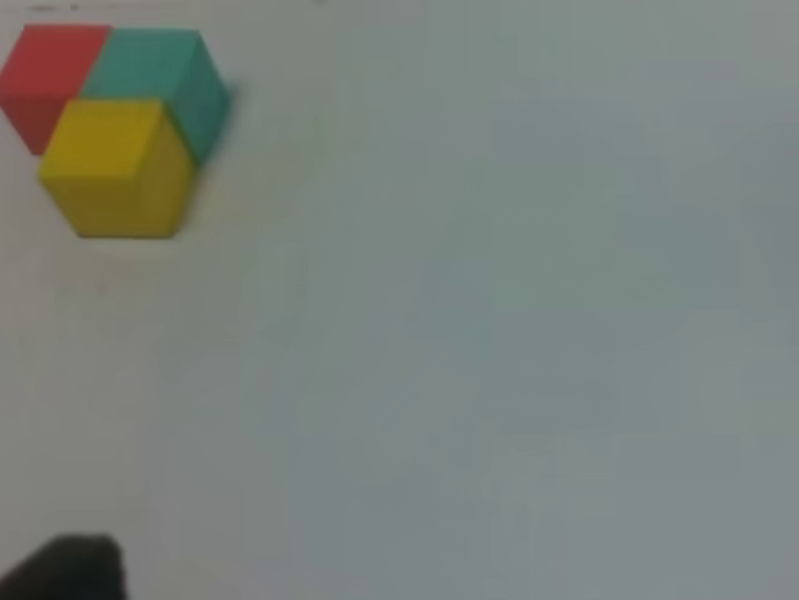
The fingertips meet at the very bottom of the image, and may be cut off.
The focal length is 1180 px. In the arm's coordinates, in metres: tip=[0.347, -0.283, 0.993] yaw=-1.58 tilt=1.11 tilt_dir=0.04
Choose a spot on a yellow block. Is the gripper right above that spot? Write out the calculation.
Yellow block: pixel (114, 166)
Going straight down, the gripper lands: below the picture
Error right in the picture ~ -0.142 m
Error up in the picture ~ 0.249 m
Picture right, in the arm's axes = (cos(yaw), sin(yaw)) = (cos(-1.58), sin(-1.58)) = (-0.009, -1.000)
Picture up, in the arm's axes = (-sin(yaw), cos(yaw)) = (1.000, -0.009)
Move = error right * picture right + error up * picture up = -0.142 * (-0.009, -1.000) + 0.249 * (1.000, -0.009) = (0.250, 0.140) m
New position = tip + move = (0.347, -0.283) + (0.250, 0.140) = (0.597, -0.143) m
Distance to move = sqrt(0.250**2 + 0.140**2) = 0.287 m
Lined up (within 0.02 m)? 0.287 >= 0.02, so no
